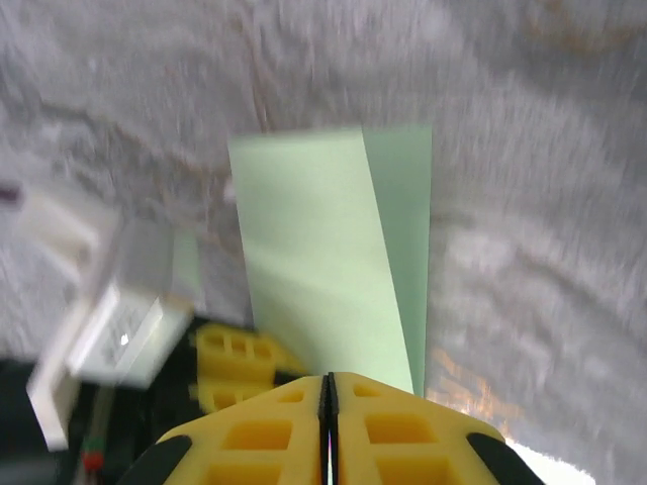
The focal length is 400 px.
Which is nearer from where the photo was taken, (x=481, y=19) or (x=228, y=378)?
(x=481, y=19)

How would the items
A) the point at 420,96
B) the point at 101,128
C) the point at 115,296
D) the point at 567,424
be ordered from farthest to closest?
the point at 101,128 > the point at 420,96 > the point at 567,424 > the point at 115,296

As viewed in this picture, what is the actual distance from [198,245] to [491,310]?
17.1 centimetres

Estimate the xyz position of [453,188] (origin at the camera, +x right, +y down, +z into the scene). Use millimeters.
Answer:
(52, -22, 159)

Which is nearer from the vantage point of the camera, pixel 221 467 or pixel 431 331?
pixel 221 467

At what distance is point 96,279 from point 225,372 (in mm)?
85

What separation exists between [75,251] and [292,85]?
5.03 inches

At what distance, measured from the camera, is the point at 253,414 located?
2.79 inches

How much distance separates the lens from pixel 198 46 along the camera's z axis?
234mm

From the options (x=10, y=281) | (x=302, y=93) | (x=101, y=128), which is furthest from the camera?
(x=10, y=281)

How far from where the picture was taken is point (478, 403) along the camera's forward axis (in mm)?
159

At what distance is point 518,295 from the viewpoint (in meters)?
0.149

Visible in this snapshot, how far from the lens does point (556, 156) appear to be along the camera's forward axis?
5.49 inches

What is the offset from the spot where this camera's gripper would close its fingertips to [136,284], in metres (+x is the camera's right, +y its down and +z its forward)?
(-0.054, -0.024, 0.018)

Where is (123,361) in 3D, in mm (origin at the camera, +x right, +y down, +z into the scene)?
(-64, 37, 124)

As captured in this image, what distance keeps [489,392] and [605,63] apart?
0.412ft

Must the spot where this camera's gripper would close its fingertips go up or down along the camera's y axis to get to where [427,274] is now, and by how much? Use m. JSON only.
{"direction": "up", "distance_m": 0.022}

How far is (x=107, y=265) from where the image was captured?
11.1 cm

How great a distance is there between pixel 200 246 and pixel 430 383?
6.05 inches

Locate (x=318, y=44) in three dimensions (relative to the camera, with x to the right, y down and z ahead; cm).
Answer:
(-0.3, -9.6, 18.9)

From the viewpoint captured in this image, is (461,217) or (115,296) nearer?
(115,296)

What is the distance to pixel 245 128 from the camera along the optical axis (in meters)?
0.218

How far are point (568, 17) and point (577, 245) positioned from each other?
3.10 inches

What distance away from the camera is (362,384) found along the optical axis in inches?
3.24

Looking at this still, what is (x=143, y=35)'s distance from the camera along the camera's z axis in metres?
0.261

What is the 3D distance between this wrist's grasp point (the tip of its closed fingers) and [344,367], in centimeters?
10.1

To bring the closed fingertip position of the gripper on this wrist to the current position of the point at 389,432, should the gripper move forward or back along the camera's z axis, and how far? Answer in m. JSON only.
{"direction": "back", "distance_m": 0.022}
